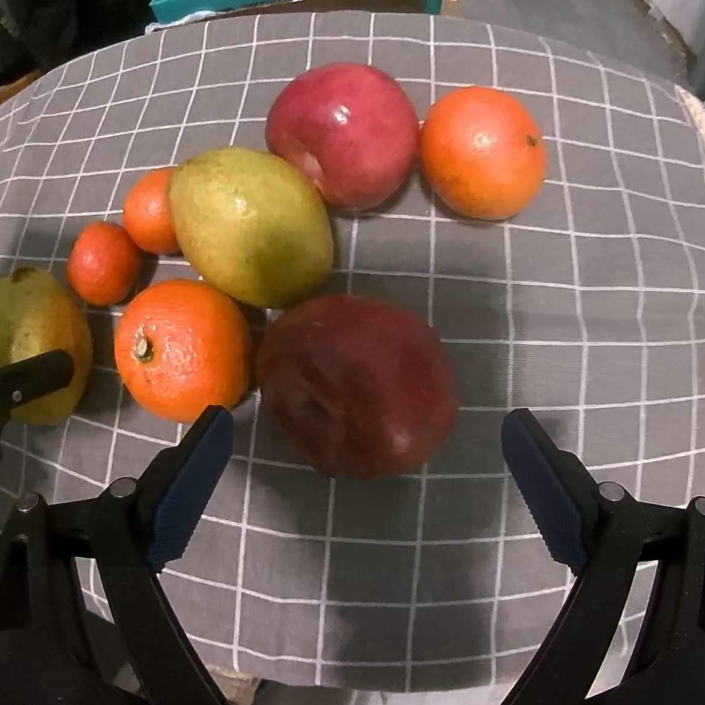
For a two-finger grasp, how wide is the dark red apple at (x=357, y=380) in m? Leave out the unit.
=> 0.066
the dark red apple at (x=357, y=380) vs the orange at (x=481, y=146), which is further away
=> orange
